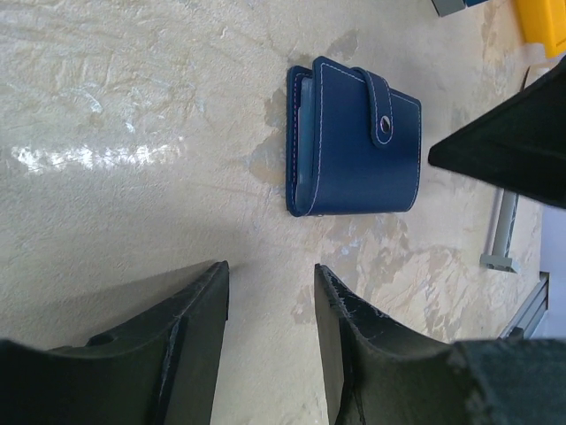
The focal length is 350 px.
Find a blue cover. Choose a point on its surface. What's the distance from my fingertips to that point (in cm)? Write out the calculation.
Where the fingertips would meet: at (269, 272), depth ~ 14.8 cm
Blue cover: at (366, 159), depth ~ 18.9 cm
Forward = object depth - fingertip depth = 18.9 - 14.8 = 4.1 cm
Right of the fingertips ~ 5.1 cm
Down from the fingertips ~ -5.5 cm
Distance = sqrt(forward**2 + right**2 + down**2) = sqrt(4.1**2 + 5.1**2 + (-5.5)**2) = 8.5 cm
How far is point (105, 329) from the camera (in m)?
0.120
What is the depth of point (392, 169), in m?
0.207
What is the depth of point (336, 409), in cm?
8.5
